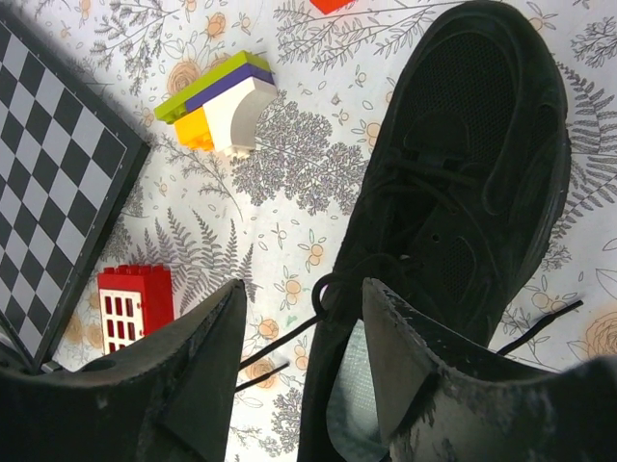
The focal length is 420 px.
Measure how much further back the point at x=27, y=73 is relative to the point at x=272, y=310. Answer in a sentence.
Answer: It's 9.2 centimeters farther away.
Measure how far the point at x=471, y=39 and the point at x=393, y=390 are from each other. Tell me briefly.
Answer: Just about 17.6 centimeters.
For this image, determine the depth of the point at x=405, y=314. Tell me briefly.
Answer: 10.7 centimeters.
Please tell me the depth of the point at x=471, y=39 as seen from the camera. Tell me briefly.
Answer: 20.1 centimeters or so.
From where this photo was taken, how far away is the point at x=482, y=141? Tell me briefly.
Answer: Around 19.7 centimeters.
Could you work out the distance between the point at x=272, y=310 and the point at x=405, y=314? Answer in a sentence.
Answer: It's about 24.2 centimeters.
